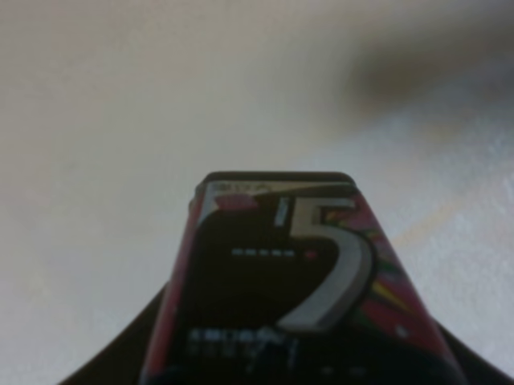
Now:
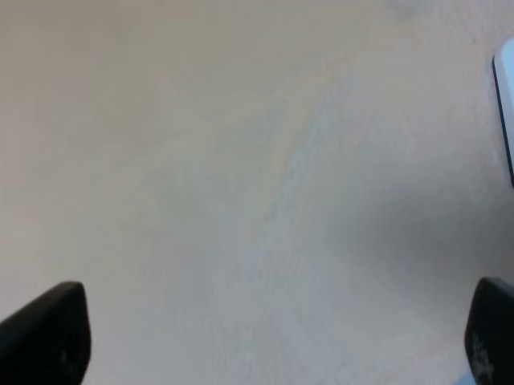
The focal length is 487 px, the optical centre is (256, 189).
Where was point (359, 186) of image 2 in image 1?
out of view
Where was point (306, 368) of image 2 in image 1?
out of view
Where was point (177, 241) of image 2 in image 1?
out of view
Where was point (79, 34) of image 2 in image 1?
out of view
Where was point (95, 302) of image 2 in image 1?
out of view
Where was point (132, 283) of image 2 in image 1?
out of view
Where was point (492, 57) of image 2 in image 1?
out of view
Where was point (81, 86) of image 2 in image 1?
out of view
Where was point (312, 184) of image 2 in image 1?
out of view
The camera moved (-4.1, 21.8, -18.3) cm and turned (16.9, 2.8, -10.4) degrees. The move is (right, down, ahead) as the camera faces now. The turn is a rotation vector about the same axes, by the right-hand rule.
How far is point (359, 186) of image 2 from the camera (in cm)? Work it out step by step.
In image 1: out of view, so can't triangulate
Depth ≈ 38.9 cm
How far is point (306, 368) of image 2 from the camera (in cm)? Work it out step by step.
In image 1: out of view, so can't triangulate
Depth ≈ 37.6 cm
